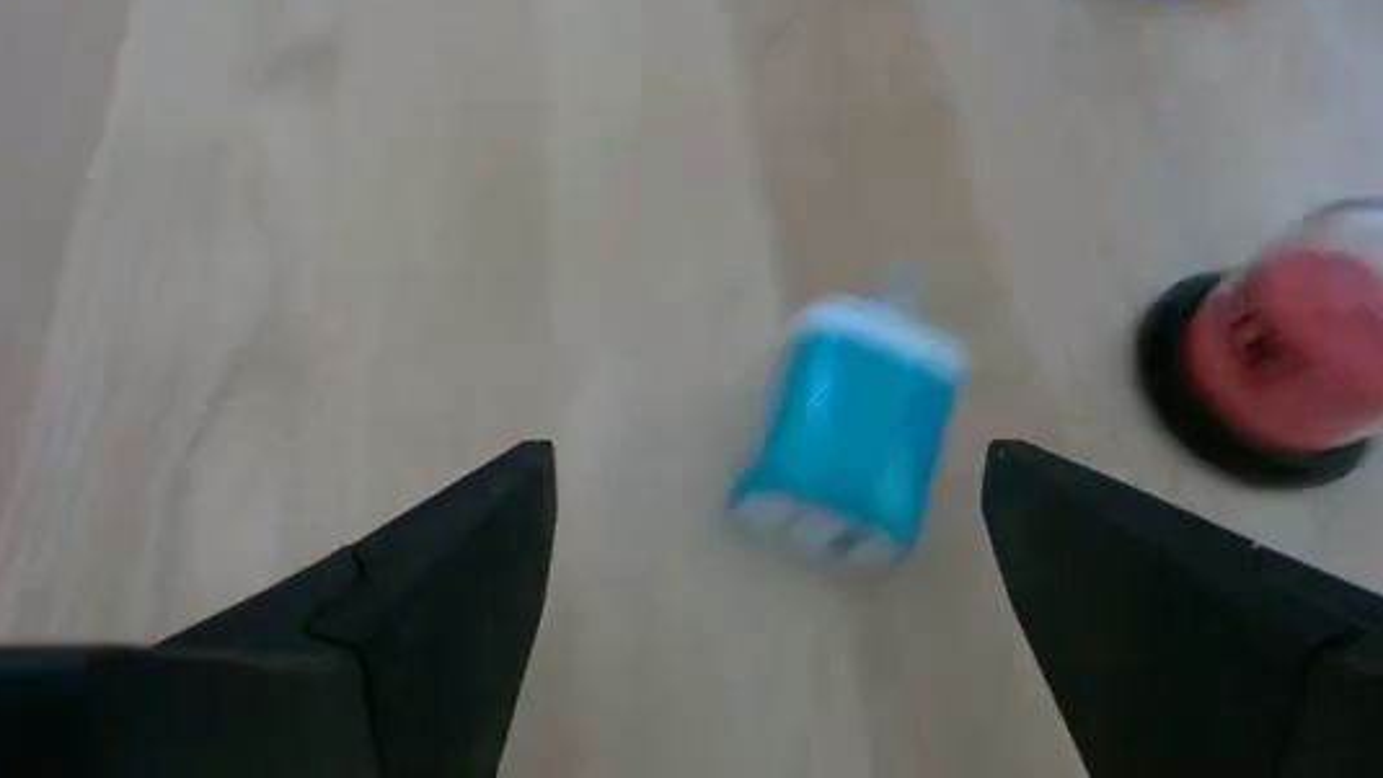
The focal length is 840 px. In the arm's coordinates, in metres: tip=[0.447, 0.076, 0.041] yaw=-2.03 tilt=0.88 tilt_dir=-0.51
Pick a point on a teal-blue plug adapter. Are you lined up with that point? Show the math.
Teal-blue plug adapter: pixel (851, 435)
Going straight down, the gripper lands at: (750, 506)
Gap right in the picture ~ 0.014 m
Gap up in the picture ~ 0.009 m
Picture right, in the arm's axes = (cos(yaw), sin(yaw)) = (cos(-2.03), sin(-2.03)) = (-0.443, -0.896)
Picture up, in the arm's axes = (-sin(yaw), cos(yaw)) = (0.896, -0.443)
Move = gap right * picture right + gap up * picture up = 0.014 * (-0.443, -0.896) + 0.009 * (0.896, -0.443) = (0.002, -0.017) m
New position = tip + move = (0.447, 0.076) + (0.002, -0.017) = (0.449, 0.059) m
Distance to move = sqrt(0.002**2 + (-0.017)**2) = 0.017 m
Lined up (within 0.02 m)? 0.017 < 0.02, so yes
